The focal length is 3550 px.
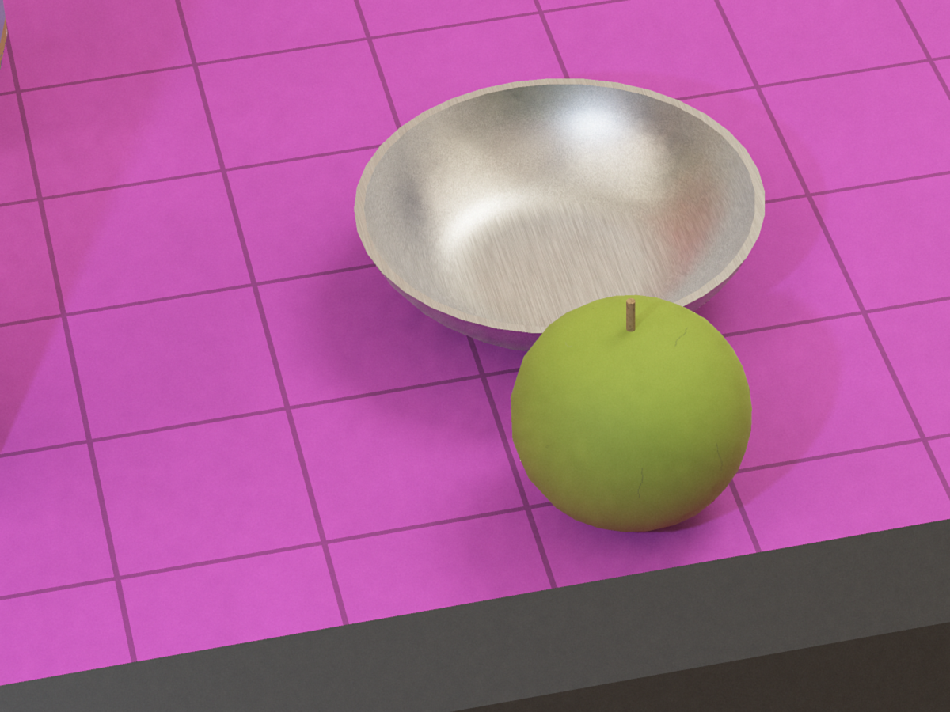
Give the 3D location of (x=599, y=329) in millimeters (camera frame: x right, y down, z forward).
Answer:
(35, -7, 987)

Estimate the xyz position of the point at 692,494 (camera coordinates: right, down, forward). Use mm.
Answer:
(60, 39, 985)

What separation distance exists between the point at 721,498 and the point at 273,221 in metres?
0.190

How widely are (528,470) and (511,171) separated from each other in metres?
0.157

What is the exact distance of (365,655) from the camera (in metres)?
0.495

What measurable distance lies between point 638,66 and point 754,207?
124 millimetres

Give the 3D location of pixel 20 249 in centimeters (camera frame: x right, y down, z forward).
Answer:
(-14.3, -3.4, 112.0)

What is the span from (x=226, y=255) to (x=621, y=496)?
19.3 centimetres

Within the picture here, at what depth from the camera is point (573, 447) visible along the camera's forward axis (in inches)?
38.48

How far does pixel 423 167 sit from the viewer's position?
1114 millimetres

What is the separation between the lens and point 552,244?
110.8 cm

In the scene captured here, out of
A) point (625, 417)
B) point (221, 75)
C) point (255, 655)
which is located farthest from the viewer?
point (221, 75)

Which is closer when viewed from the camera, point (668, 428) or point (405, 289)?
point (668, 428)

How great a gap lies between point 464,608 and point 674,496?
485 millimetres

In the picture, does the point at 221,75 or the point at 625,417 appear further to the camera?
the point at 221,75

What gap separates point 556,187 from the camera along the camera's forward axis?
1126 millimetres

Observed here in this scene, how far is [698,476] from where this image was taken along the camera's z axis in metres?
0.982

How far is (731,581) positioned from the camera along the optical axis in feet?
1.653

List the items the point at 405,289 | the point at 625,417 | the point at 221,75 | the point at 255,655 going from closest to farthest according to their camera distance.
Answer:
the point at 255,655 < the point at 625,417 < the point at 405,289 < the point at 221,75

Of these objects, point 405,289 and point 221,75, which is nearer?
point 405,289

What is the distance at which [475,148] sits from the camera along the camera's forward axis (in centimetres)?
112.4

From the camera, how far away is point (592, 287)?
3.581ft

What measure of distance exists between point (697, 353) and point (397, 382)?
4.70 inches
